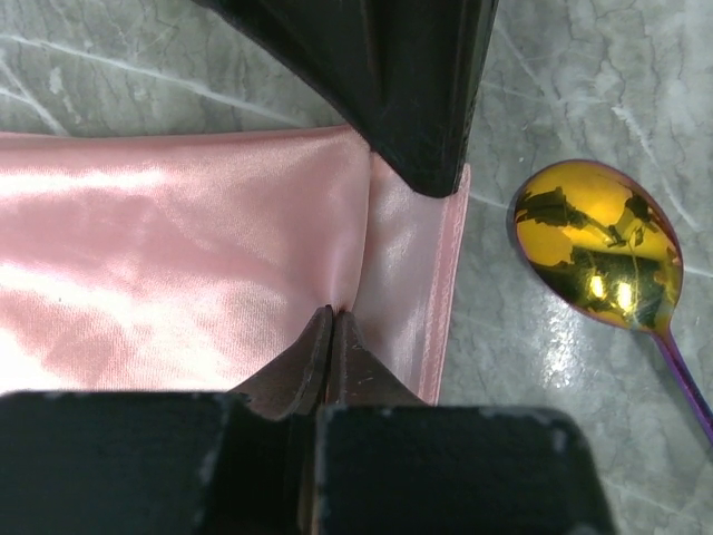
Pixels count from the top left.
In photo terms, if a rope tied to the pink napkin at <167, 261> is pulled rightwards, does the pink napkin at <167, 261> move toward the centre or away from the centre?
toward the centre
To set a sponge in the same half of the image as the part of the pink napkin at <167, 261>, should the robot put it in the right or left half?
left
